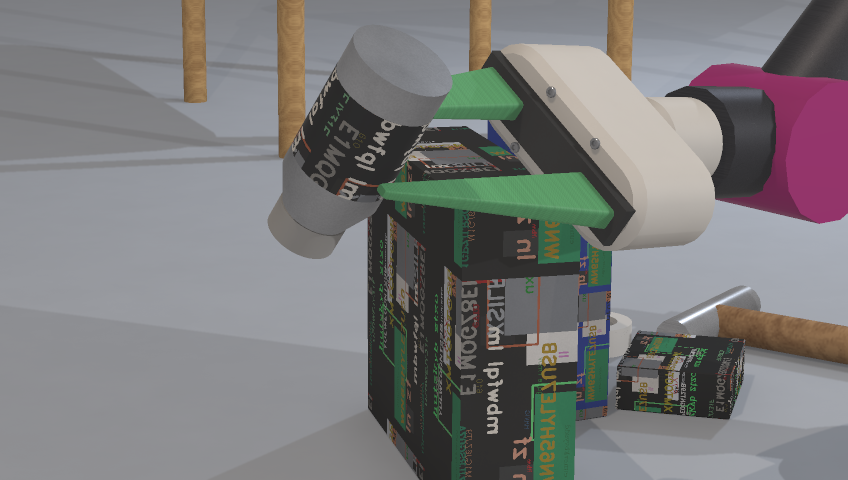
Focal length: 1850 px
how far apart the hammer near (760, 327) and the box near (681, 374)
5.8 inches.
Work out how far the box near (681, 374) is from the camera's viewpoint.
44.1 inches.
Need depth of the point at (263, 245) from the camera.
60.8 inches.
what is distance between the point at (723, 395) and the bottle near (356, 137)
18.8 inches.
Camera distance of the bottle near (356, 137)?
27.8 inches.
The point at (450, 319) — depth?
36.8 inches.
